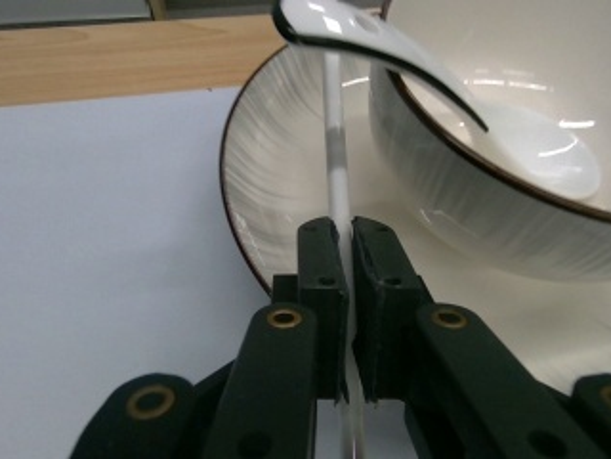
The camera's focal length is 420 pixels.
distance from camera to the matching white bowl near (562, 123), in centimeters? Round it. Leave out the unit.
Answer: 16
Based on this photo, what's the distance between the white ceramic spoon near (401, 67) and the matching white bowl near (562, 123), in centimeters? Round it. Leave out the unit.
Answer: 9
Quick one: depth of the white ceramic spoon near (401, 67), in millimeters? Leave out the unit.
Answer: 98
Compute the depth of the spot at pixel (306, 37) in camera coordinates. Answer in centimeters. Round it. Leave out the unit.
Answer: 9
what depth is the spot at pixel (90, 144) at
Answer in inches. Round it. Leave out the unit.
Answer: 7
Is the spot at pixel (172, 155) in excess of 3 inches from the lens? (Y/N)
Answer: Y
